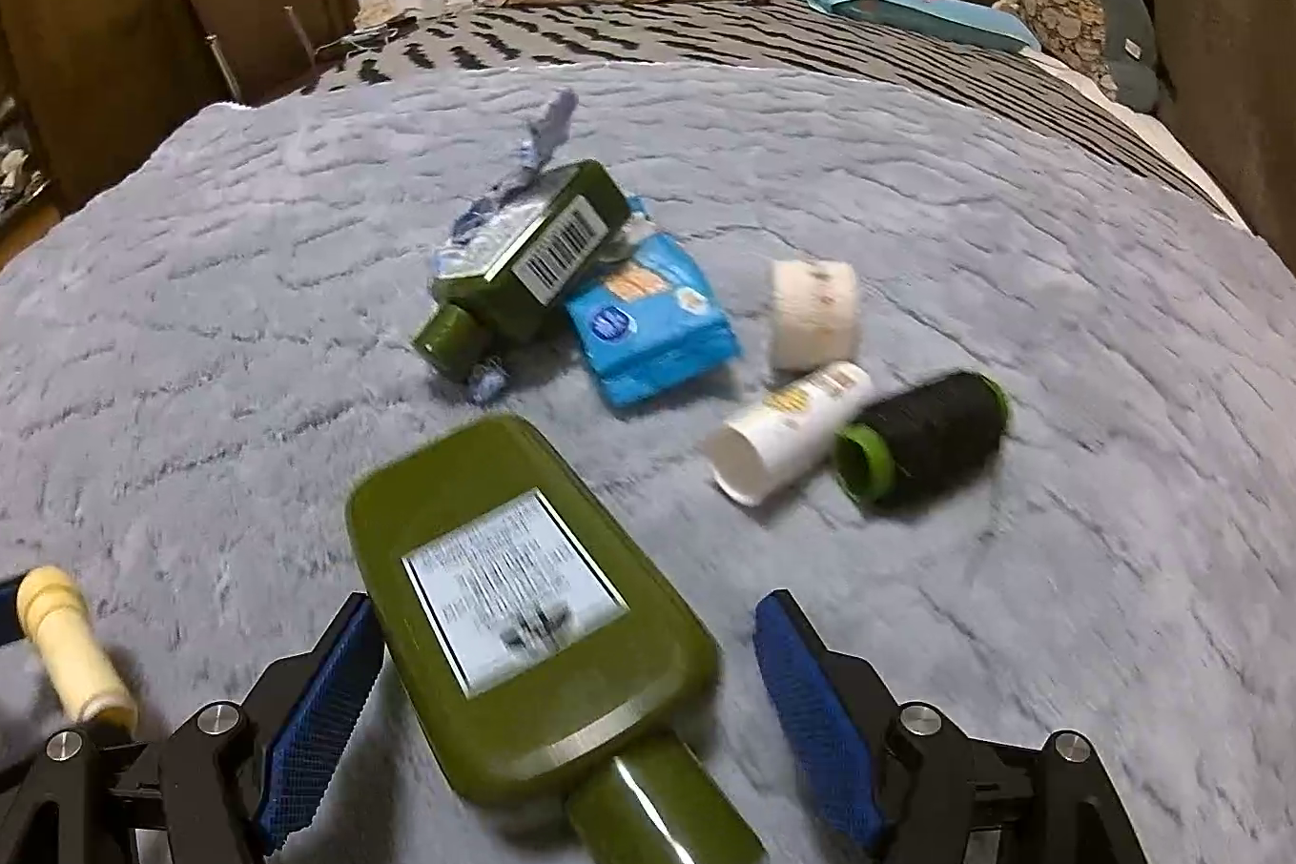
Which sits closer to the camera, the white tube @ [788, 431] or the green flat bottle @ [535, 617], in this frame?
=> the green flat bottle
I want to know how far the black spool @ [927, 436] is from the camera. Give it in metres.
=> 0.123 meters
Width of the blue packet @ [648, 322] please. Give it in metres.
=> 0.042 meters
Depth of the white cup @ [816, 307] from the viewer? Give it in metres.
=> 0.148 meters
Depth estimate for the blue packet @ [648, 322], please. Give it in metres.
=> 0.164 meters
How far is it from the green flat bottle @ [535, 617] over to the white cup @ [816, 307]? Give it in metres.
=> 0.114 meters
